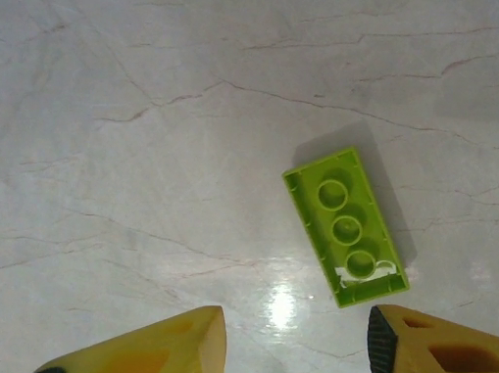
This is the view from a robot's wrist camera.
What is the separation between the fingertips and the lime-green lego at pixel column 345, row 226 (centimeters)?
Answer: 7.4
